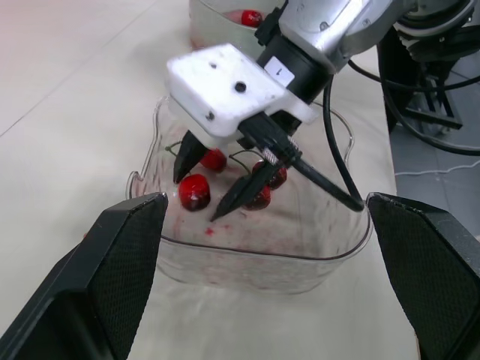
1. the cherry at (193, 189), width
26 millimeters
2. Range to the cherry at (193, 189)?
241 millimeters
